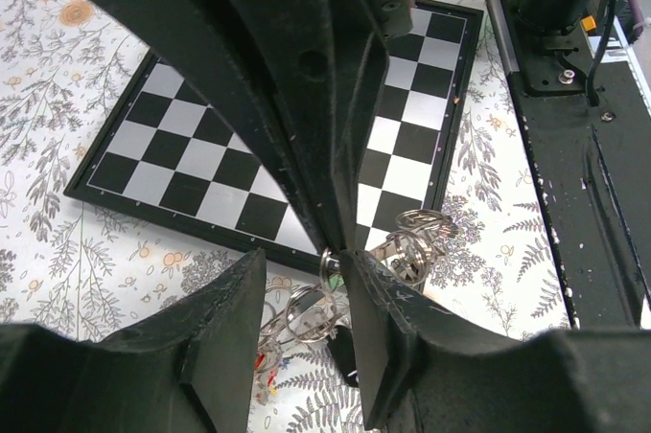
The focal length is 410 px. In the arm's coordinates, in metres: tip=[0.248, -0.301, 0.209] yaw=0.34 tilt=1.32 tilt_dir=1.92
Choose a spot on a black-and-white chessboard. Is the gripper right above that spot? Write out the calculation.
Black-and-white chessboard: pixel (171, 170)
Spot straight below the gripper: (320, 335)
Error right in the picture: about -0.130 m
Error up in the picture: about 0.138 m
Picture right, in the arm's axes = (cos(yaw), sin(yaw)) = (cos(0.34), sin(0.34)) = (0.943, 0.333)
Picture up, in the arm's axes = (-sin(yaw), cos(yaw)) = (-0.333, 0.943)
Move = error right * picture right + error up * picture up = -0.130 * (0.943, 0.333) + 0.138 * (-0.333, 0.943) = (-0.169, 0.087) m
Target = tip + move = (0.248, -0.301) + (-0.169, 0.087) = (0.079, -0.214) m
Distance to move = sqrt((-0.169)^2 + 0.087^2) = 0.190 m
Lined up (within 0.02 m)? 0.190 >= 0.02, so no
